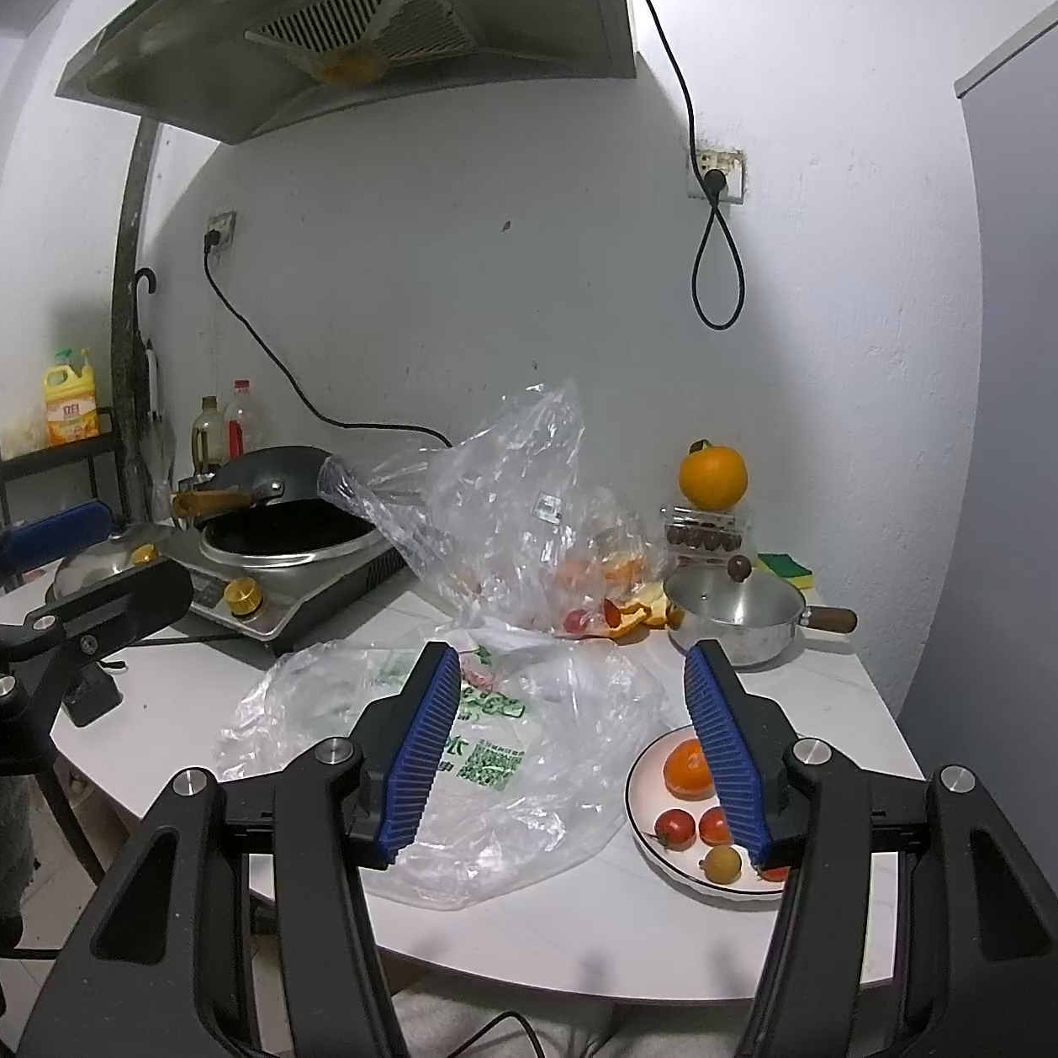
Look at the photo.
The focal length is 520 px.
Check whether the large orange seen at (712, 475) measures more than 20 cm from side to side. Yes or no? no
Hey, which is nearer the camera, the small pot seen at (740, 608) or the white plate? white plate
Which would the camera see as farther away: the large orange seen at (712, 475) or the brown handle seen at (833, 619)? large orange
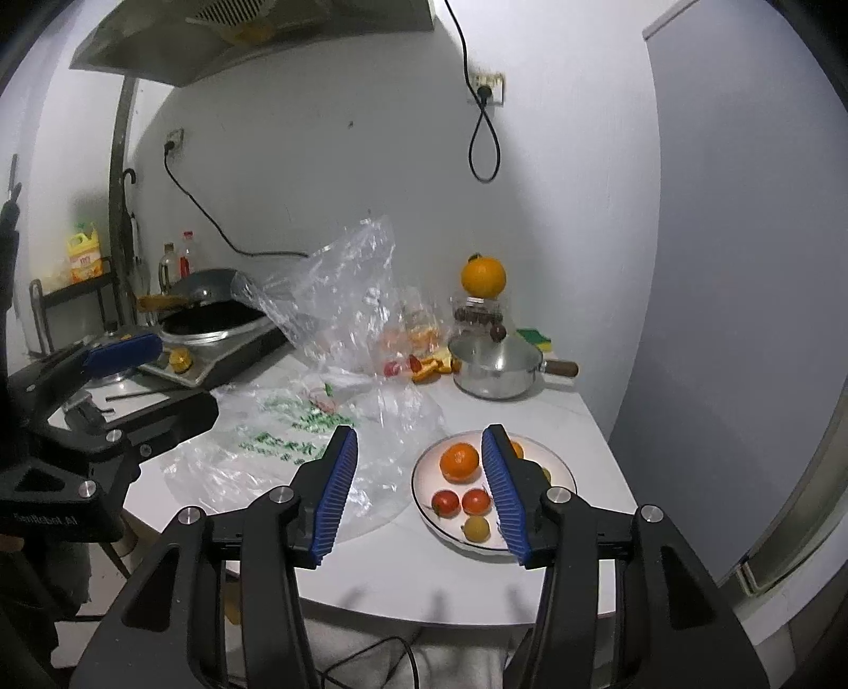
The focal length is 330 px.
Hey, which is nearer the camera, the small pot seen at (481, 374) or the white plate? white plate
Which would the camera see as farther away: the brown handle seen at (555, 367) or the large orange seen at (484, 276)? large orange
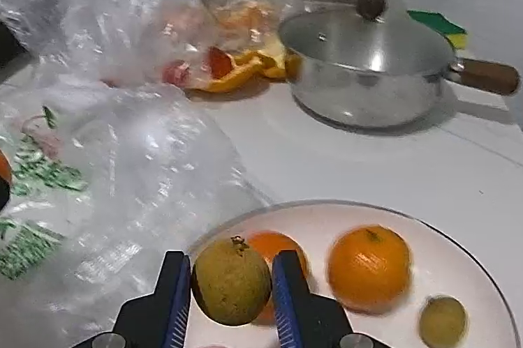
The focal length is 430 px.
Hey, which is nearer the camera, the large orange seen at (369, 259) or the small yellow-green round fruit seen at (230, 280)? small yellow-green round fruit
